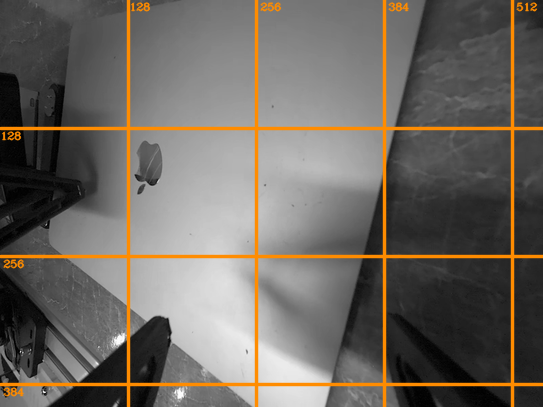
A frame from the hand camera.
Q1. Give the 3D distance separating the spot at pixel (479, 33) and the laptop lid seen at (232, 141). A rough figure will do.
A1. Approx. 119 mm

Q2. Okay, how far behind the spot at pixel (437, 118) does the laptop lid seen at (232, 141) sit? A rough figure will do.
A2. Approx. 33 mm

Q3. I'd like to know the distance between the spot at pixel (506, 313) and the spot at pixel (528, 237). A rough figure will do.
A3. Approx. 29 mm

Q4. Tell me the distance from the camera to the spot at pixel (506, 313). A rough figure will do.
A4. Approx. 90 mm

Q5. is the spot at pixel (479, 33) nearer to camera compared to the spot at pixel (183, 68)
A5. Yes

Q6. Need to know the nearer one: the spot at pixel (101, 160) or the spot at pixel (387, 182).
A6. The spot at pixel (387, 182)

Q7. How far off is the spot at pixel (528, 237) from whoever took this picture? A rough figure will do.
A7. Approx. 87 mm

